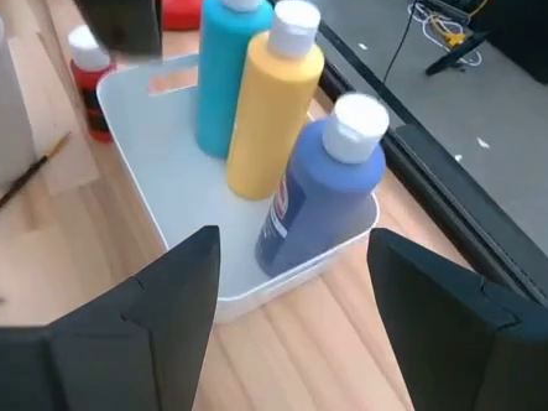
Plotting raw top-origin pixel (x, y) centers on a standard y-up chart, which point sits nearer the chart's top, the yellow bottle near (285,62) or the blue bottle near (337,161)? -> the blue bottle
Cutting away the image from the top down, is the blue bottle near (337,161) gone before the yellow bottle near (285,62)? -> no
